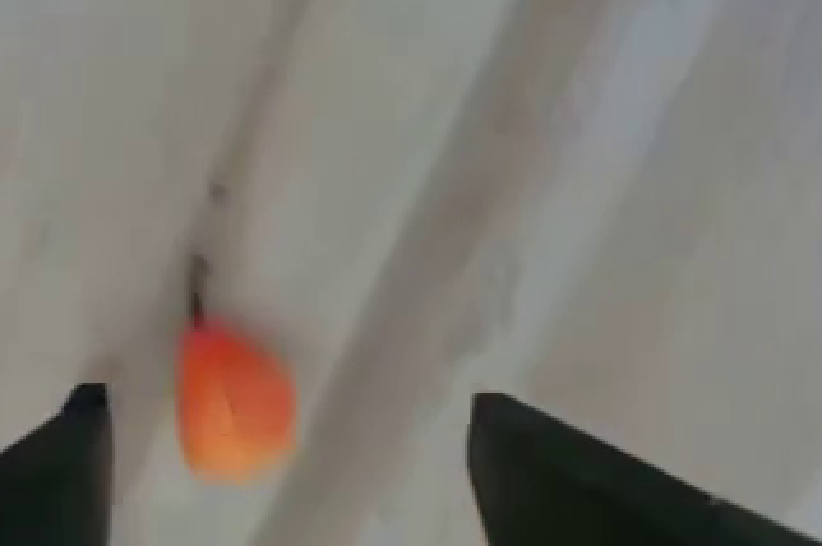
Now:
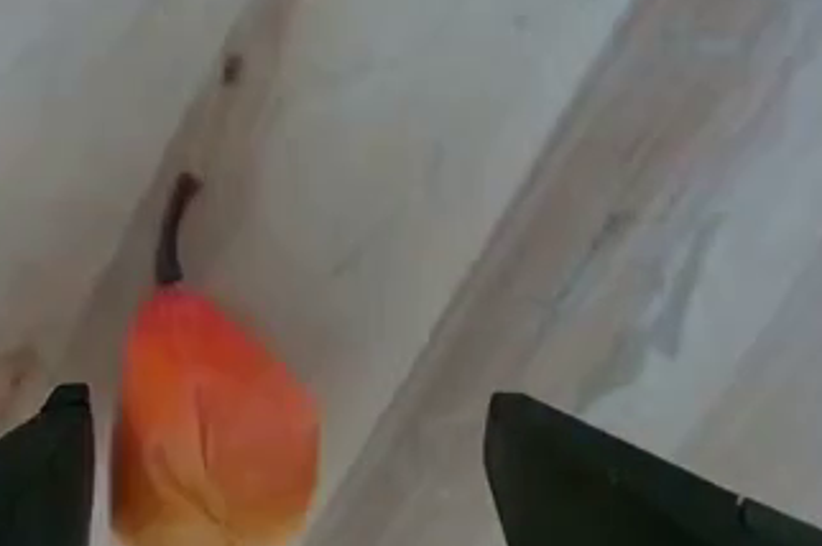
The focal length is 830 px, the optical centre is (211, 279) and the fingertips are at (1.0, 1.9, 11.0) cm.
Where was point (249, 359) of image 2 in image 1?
[244, 357]
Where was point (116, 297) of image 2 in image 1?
[162, 325]
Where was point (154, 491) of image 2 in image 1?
[206, 438]
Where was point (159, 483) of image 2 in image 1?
[208, 433]
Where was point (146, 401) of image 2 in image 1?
[196, 389]
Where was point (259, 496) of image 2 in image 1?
[263, 432]
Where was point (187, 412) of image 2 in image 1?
[218, 392]
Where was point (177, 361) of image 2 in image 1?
[210, 366]
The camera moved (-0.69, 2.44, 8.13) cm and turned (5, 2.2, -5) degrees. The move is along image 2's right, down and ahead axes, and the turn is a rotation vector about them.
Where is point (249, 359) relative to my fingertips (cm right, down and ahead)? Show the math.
Same point in image 1: (244, 357)
Lens distortion: small
Without the rotation = (244, 357) rotated by (-5, -2.2, 5) degrees = (202, 432)
Parallax in y = 432 - 359 = 73 px
Pixels from centre = 432 - 279 = 153 px
Depth = (focal length * move down - pixels from centre * move ahead) / parallax = (830 * 2.44 - 153 * 8.13) / 73 = (2025.2 - 1243.89) / 73 = 781.31 / 73 = 10.7 cm
Right of the camera = (x - centre x) * depth / focal length = (249 - 211) * 10.7 / 830 = 0.5 cm
Down from the camera = (y - centre y) * depth / focal length = (359 - 279) * 10.7 / 830 = 1.0 cm
Offset = (right, down, depth) - fingertips = (0.5, 1.0, 10.7) - (1.0, 1.9, 11.0) = (-0.5, -0.9, -0.3) cm
If I closed now, would that point be between the fingertips? yes
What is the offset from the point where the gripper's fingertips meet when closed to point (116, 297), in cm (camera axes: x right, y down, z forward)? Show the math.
Same point in image 1: (162, 325)
Lens distortion: small
Without the rotation = (162, 325) rotated by (-5, -2.2, 5) degrees = (122, 392)
Parallax in y = 392 - 297 = 95 px
Pixels from centre = 392 - 279 = 113 px
Depth = (focal length * move down - pixels from centre * move ahead) / parallax = (830 * 2.44 - 113 * 8.13) / 95 = (2025.2 - 918.69) / 95 = 1106.51 / 95 = 11.6 cm
Right of the camera = (x - centre x) * depth / focal length = (116 - 211) * 11.6 / 830 = -1.3 cm
Down from the camera = (y - centre y) * depth / focal length = (297 - 279) * 11.6 / 830 = 0.3 cm
Offset = (right, down, depth) - fingertips = (-1.3, 0.3, 11.6) - (1.0, 1.9, 11.0) = (-2.3, -1.6, 0.6) cm
If I closed now, would that point be between the fingertips? maybe
